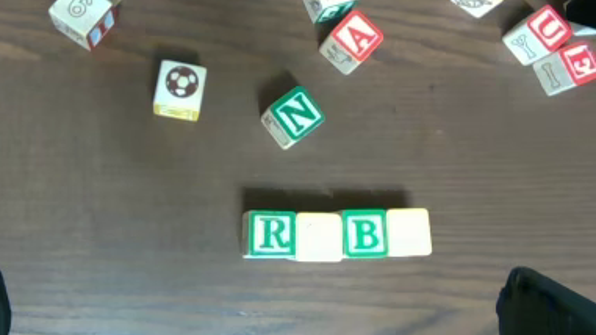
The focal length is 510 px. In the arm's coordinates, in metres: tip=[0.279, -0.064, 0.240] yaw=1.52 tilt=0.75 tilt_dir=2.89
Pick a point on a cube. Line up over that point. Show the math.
Cube: pixel (355, 38)
Spot straight below the gripper: (177, 271)
Offset right in the image: about 0.115 m
Offset up in the image: about 0.158 m
Image right, in the arm's axes = (cos(yaw), sin(yaw)) = (cos(1.52), sin(1.52)) = (0.051, 0.999)
Image up, in the arm's axes = (-sin(yaw), cos(yaw)) = (-0.999, 0.051)
Move = offset right * image right + offset up * image up = 0.115 * (0.051, 0.999) + 0.158 * (-0.999, 0.051) = (-0.152, 0.123) m
Target = tip + move = (0.279, -0.064) + (-0.152, 0.123) = (0.127, 0.059) m
Distance to move = sqrt((-0.152)^2 + 0.123^2) = 0.196 m
Lined up before moving (within 0.02 m)? 0.196 >= 0.02, so no
